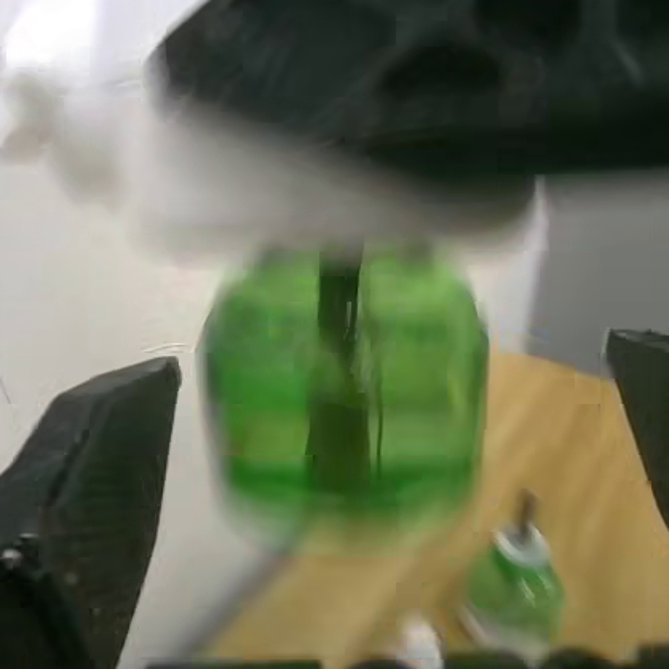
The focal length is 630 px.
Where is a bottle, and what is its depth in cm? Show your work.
Position in the image: (513, 589)
Endpoints: (479, 559), (561, 590)
Span in the image = √((561 − 479)² + (590 − 559)²) = 88 px
True span ≈ 3.9 cm
Depth = focal length × true span ÷ span in the image = 630 × 3.9 ÷ 88 = 27.9 cm
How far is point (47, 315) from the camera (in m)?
0.193
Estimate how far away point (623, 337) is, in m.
0.102
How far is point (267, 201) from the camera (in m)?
0.070
